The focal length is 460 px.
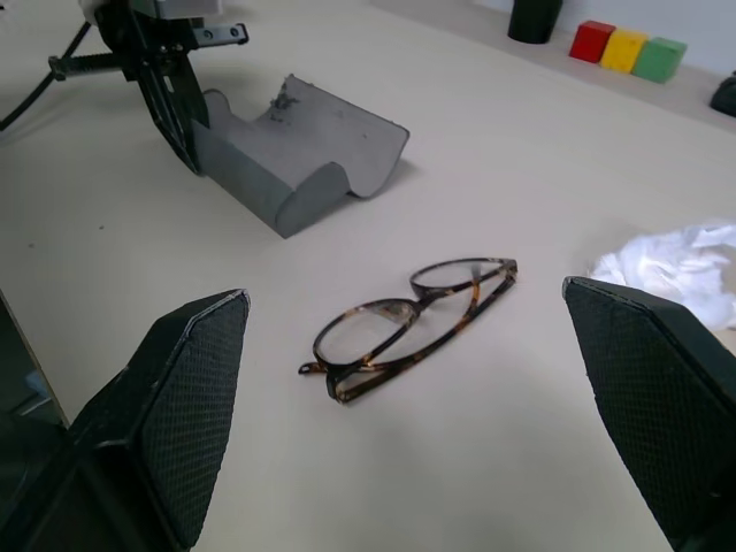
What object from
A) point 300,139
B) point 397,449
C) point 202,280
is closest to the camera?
point 397,449

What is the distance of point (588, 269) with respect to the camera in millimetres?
267

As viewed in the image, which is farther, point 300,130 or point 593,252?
point 300,130

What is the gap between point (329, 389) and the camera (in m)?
0.197

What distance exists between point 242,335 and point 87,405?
0.130 feet

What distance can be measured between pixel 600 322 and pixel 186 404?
0.245 ft

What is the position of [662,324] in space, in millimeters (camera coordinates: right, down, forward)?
(47, 8, 70)

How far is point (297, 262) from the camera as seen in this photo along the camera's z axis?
0.844ft

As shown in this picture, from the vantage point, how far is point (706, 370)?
2.40 inches

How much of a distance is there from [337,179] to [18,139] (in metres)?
0.248

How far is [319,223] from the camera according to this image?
285 millimetres

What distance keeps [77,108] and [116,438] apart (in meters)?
0.408

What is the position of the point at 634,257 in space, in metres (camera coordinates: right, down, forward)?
(0.153, -0.010, 0.252)

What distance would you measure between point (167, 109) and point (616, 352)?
302 mm

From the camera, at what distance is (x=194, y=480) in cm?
6.9

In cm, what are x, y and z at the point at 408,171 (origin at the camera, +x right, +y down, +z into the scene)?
(3.5, -7.5, 33.3)

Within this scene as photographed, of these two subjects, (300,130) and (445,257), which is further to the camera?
(300,130)

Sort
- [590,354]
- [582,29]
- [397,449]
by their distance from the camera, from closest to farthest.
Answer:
[590,354]
[397,449]
[582,29]

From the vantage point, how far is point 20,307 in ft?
0.726

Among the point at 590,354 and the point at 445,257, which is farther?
the point at 445,257

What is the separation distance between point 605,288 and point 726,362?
0.084ft

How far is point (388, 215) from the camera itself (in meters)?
0.295

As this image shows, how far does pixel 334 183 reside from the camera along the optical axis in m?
0.275
